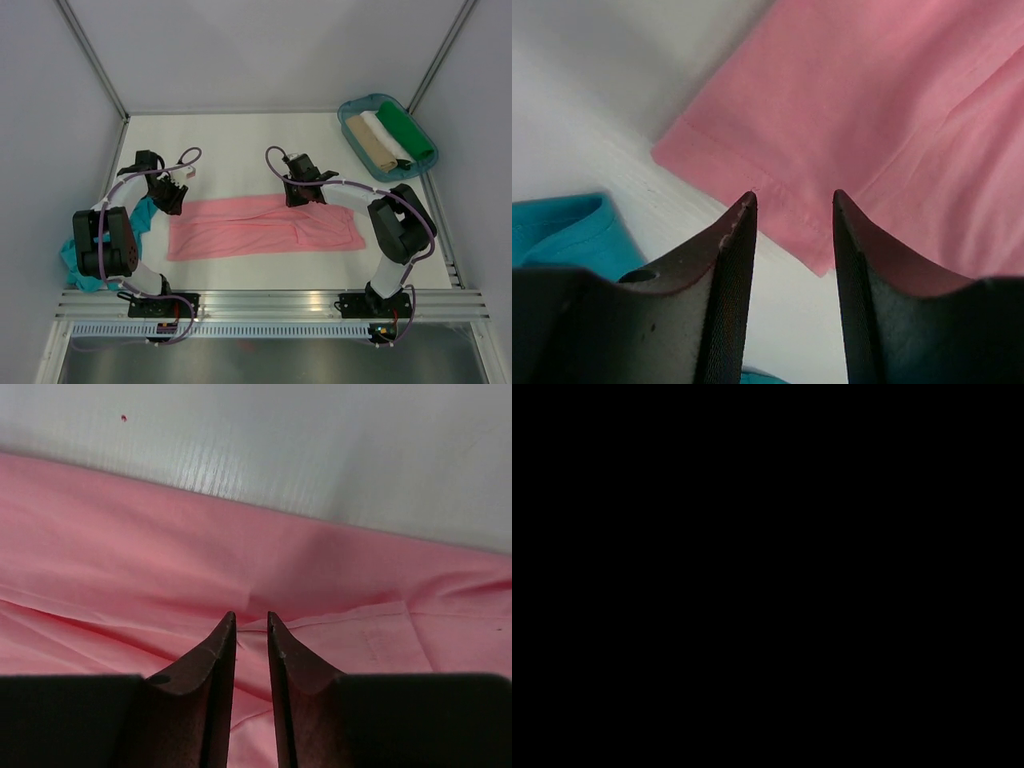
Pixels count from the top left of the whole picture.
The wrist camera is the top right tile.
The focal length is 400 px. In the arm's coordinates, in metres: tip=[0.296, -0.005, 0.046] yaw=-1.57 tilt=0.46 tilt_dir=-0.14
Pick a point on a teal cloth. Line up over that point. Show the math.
Teal cloth: pixel (544, 225)
Going straight down, the gripper lands at: (786, 155)
Offset right in the picture ≈ -0.112 m
Offset up in the picture ≈ -0.029 m
Picture right, in the arm's axes = (cos(yaw), sin(yaw)) = (cos(-1.57), sin(-1.57)) = (0.001, -1.000)
Picture up, in the arm's axes = (-sin(yaw), cos(yaw)) = (1.000, 0.001)
Move = offset right × picture right + offset up × picture up = -0.112 × (0.001, -1.000) + (-0.029) × (1.000, 0.001) = (-0.029, 0.112) m
Goal = tip + move = (0.296, -0.005) + (-0.029, 0.112) = (0.267, 0.107) m
Length of the move = √((-0.029)² + 0.112²) = 0.116 m
Lined up before moving (within 0.02 m)? 0.116 ≥ 0.02, so no
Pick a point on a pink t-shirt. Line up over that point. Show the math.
Pink t-shirt: pixel (924, 86)
Going straight down, the gripper lands at: (786, 155)
Offset right in the picture ≈ 0.062 m
Offset up in the picture ≈ 0.030 m
Picture right, in the arm's axes = (cos(yaw), sin(yaw)) = (cos(-1.57), sin(-1.57)) = (0.001, -1.000)
Picture up, in the arm's axes = (-sin(yaw), cos(yaw)) = (1.000, 0.001)
Move = offset right × picture right + offset up × picture up = 0.062 × (0.001, -1.000) + 0.030 × (1.000, 0.001) = (0.030, -0.062) m
Goal = tip + move = (0.296, -0.005) + (0.030, -0.062) = (0.326, -0.067) m
Length of the move = √(0.030² + (-0.062)²) = 0.069 m
Lined up before moving (within 0.02 m)? 0.069 ≥ 0.02, so no
